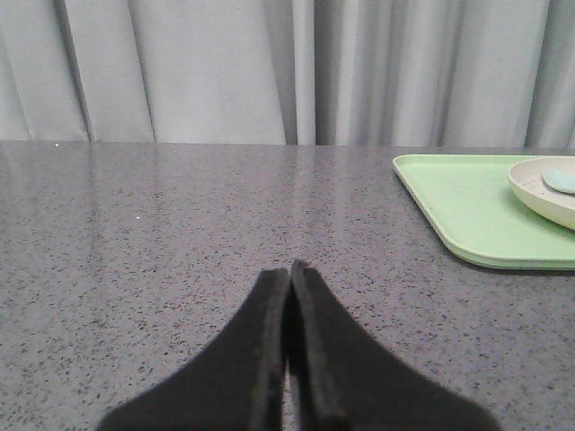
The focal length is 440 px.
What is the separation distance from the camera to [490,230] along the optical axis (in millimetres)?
375

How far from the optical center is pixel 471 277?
1.009 feet

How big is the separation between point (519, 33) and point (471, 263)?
0.416 m

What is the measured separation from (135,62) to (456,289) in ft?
1.705

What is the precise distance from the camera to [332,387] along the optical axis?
65 mm

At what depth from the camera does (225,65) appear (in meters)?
0.615

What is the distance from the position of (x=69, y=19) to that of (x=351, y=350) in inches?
25.58

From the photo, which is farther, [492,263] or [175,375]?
[492,263]

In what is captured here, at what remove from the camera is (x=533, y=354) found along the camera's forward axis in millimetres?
236

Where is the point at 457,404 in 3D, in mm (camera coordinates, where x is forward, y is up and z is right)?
(61, -29, 23)

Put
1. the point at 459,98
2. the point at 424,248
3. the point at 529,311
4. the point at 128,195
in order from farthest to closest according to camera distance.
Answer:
the point at 459,98, the point at 128,195, the point at 424,248, the point at 529,311

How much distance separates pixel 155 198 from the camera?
1.459 feet

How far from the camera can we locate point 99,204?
1.415 ft

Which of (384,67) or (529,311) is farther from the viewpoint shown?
(384,67)

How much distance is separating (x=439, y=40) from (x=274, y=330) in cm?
61.2

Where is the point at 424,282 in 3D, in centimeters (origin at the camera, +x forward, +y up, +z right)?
(30.1, -5.9, 9.3)

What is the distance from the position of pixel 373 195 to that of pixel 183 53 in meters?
0.341

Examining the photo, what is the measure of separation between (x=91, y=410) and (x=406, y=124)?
0.555 metres

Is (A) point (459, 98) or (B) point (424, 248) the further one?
(A) point (459, 98)

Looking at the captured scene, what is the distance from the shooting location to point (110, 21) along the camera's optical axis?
59.1cm

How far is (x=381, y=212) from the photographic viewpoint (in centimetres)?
41.5

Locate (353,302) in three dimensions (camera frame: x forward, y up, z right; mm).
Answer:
(279, -67, 41)

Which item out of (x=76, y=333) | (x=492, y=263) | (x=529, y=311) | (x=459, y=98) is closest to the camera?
(x=76, y=333)
